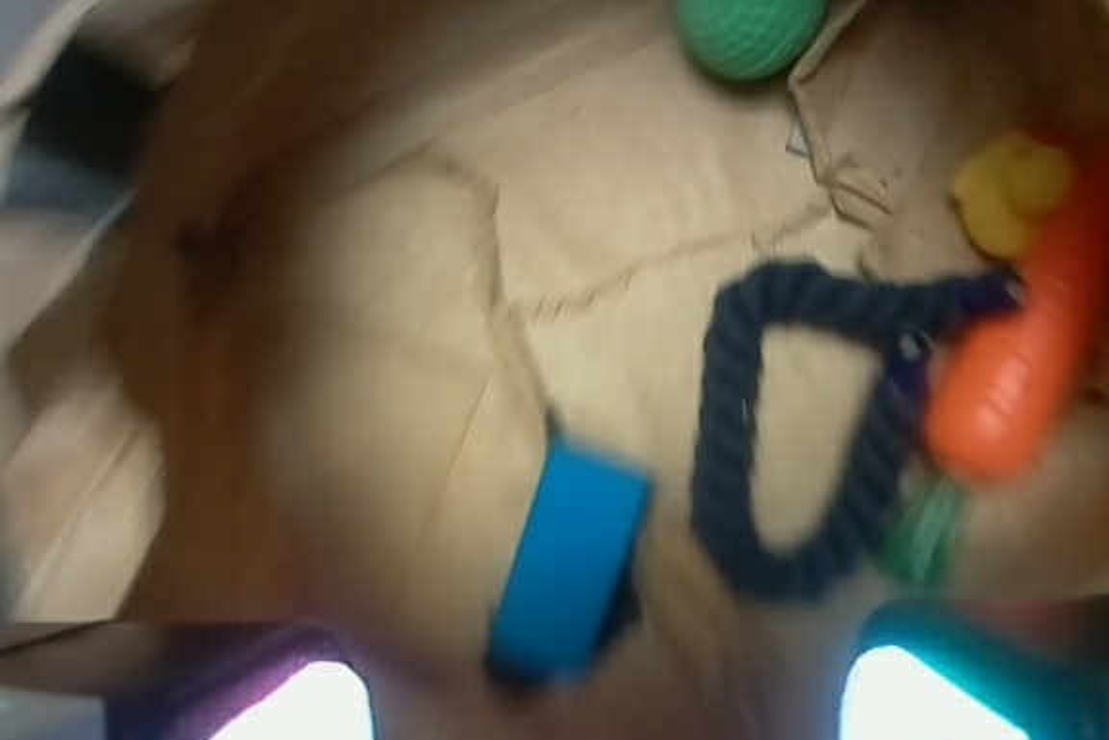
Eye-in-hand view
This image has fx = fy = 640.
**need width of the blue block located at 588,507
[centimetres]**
Approximately 3.0 cm.

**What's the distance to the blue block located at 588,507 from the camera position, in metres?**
About 0.173 m from the camera.

